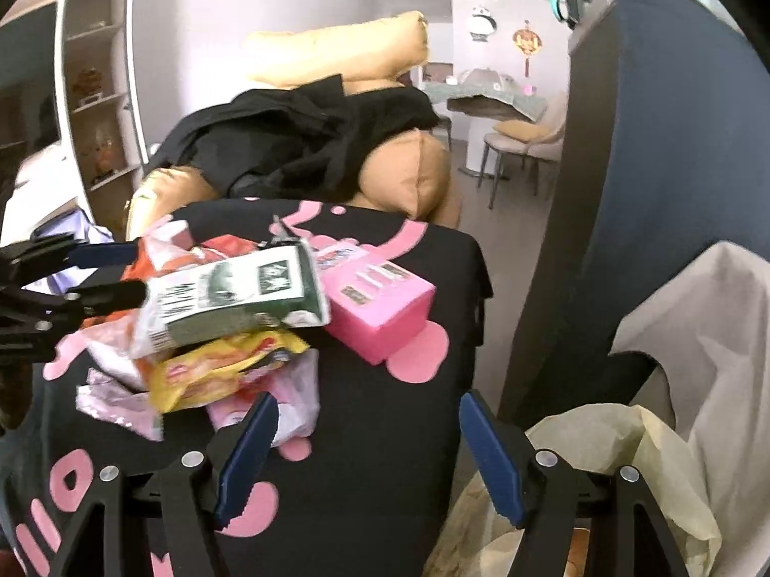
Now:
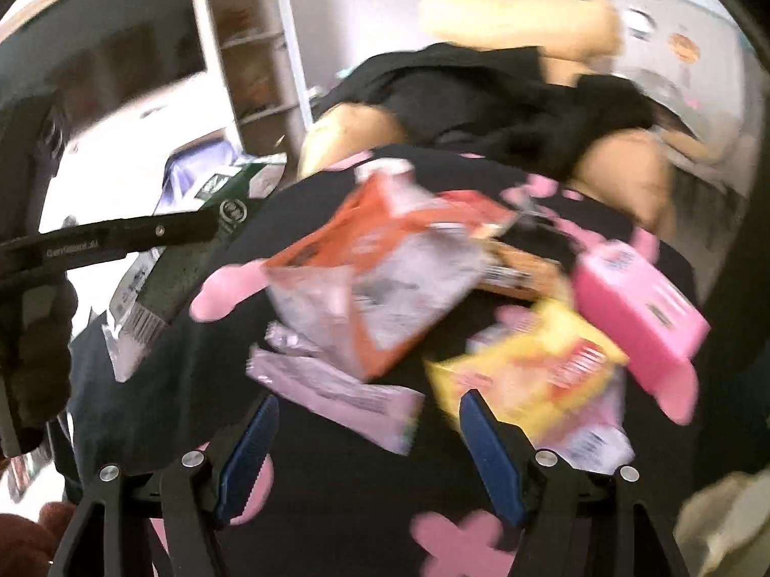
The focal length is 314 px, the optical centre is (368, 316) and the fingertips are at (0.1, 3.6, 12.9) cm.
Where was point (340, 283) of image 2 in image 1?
[123, 330]
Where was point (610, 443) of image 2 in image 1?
[284, 418]
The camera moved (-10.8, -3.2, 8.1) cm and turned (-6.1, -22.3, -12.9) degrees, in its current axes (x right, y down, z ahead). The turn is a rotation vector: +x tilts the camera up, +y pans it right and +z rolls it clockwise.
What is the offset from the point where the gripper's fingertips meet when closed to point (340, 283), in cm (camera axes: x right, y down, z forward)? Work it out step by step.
Same point in image 1: (123, 330)
Lens distortion: too large to triangulate
Depth ~ 18.8 cm
Right of the camera = (x - centre x) * depth / focal length = (340 - 368) * 18.8 / 314 = -1.7 cm
Down from the camera = (y - centre y) * depth / focal length = (283 - 316) * 18.8 / 314 = -2.0 cm
From the fingertips = (right, down, depth) - fingertips = (-1.7, -2.0, 18.8) - (0.1, 3.6, 12.9) = (-1.8, -5.6, 5.9) cm
Between the fingers? no
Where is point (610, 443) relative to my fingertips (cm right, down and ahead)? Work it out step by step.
Same point in image 1: (284, 418)
Lens distortion: too large to triangulate
Depth ~ 12.3 cm
Right of the camera ~ 13.2 cm
Down from the camera ~ 6.9 cm
From the fingertips = (right, down, depth) - fingertips = (13.2, 6.9, 12.3) - (0.1, 3.6, 12.9) = (13.1, 3.3, -0.6) cm
Between the fingers? no
